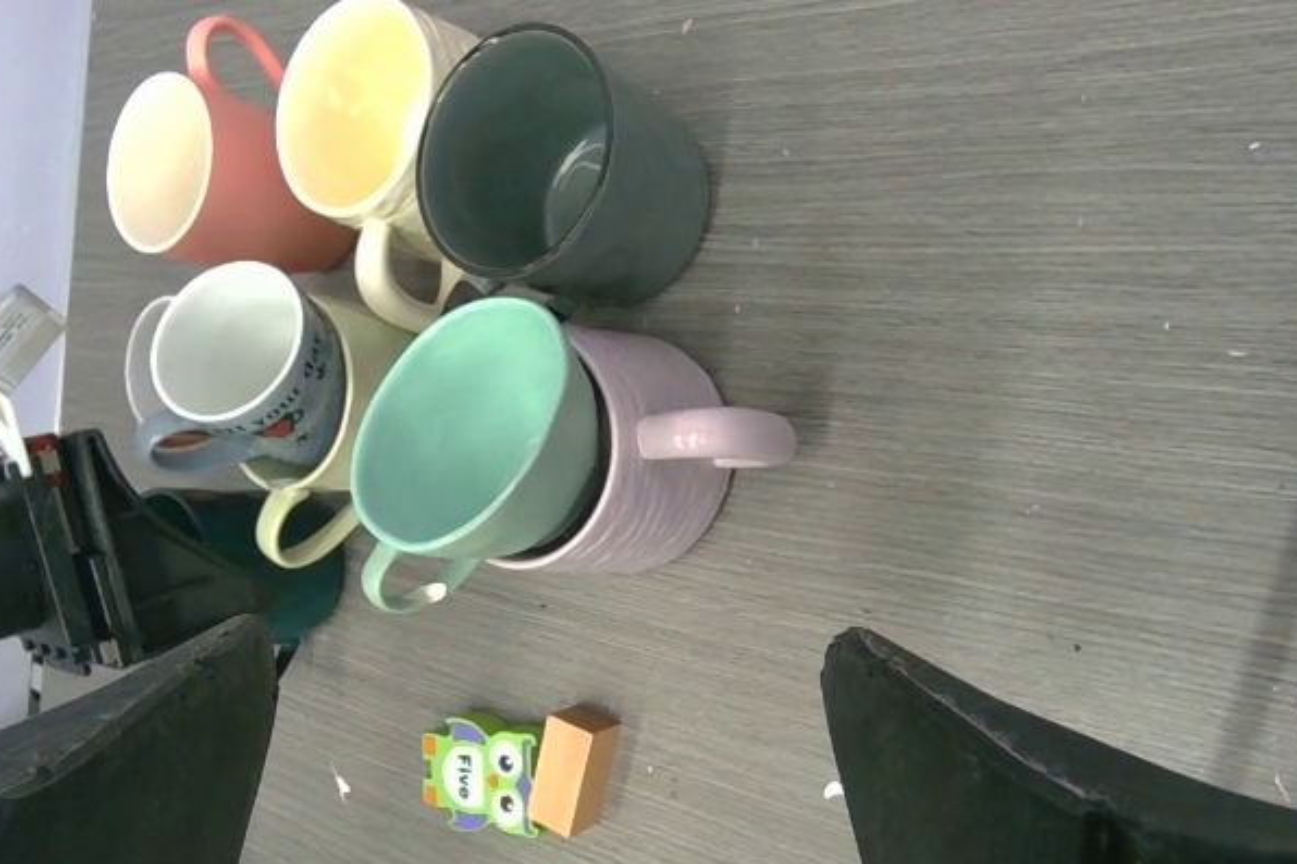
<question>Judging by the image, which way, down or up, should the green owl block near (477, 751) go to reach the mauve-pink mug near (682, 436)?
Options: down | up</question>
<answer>up</answer>
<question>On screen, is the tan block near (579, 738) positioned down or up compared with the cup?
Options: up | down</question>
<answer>down</answer>
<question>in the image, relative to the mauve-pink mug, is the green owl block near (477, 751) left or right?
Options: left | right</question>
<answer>left</answer>
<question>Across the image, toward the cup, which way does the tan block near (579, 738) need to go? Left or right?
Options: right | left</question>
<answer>left</answer>
